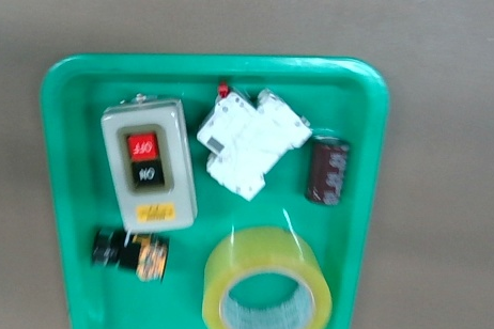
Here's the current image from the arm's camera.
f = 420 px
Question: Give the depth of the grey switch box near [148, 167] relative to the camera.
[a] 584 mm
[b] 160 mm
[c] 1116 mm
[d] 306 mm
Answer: [d]

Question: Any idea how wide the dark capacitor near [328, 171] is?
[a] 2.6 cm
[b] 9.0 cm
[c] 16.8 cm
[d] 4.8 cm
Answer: [a]

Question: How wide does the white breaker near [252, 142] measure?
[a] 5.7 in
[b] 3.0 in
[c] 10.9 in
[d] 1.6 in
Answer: [b]

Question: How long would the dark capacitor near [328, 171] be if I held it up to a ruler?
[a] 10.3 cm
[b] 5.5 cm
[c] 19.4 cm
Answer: [b]

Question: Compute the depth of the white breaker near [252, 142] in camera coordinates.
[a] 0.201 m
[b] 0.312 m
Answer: [b]

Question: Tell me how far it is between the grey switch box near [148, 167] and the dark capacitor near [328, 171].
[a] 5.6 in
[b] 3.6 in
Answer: [a]

